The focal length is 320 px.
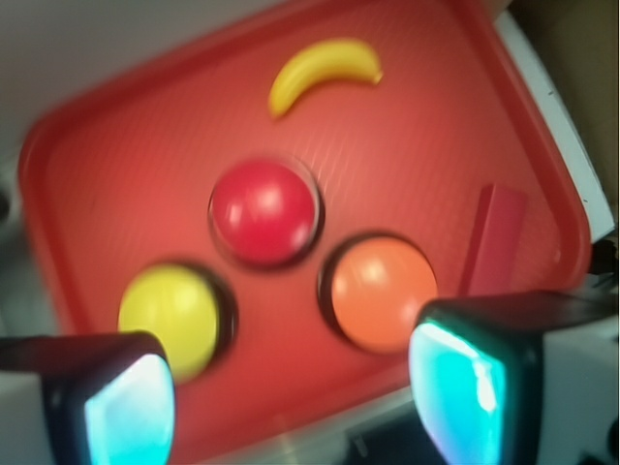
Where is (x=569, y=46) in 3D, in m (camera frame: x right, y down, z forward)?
(0.242, -0.168, 0.247)

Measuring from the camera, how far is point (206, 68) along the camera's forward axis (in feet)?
0.86

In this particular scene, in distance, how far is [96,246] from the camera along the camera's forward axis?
10.24 inches

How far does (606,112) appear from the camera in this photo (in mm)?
241

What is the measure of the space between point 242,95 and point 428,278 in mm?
206

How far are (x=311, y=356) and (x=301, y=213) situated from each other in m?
0.11

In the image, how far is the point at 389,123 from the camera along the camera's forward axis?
0.26 meters

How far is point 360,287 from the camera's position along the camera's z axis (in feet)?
0.73

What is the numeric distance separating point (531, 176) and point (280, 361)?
0.26 m

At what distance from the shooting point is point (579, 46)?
0.24 metres

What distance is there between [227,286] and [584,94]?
352mm

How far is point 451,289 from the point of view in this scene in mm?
251

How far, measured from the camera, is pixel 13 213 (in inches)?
10.84

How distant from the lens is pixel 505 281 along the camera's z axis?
0.24 metres

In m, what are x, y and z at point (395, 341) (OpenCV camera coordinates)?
(0.070, 0.072, 0.219)

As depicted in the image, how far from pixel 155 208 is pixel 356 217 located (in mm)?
164

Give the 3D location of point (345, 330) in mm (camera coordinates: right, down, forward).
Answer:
(36, 66, 223)

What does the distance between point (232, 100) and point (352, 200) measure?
0.13 metres
